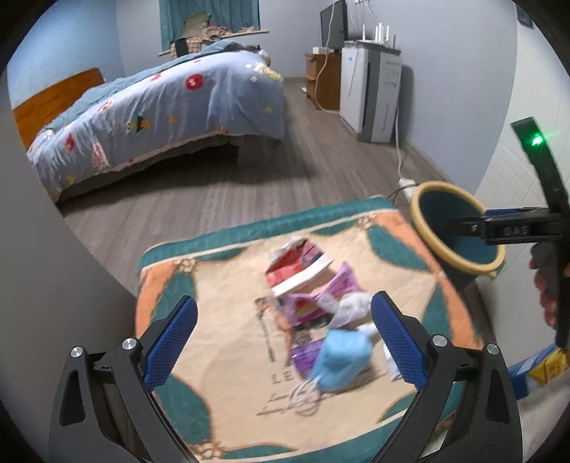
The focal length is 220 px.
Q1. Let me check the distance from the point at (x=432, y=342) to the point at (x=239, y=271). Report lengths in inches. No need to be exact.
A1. 12

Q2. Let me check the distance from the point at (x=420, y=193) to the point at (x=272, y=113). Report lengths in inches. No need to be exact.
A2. 25

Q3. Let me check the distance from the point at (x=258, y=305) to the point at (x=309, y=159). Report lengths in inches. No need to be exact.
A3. 34

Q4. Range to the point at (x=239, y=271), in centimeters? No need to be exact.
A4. 34

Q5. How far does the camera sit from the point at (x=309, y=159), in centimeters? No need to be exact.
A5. 102

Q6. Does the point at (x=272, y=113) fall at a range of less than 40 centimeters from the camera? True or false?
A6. false

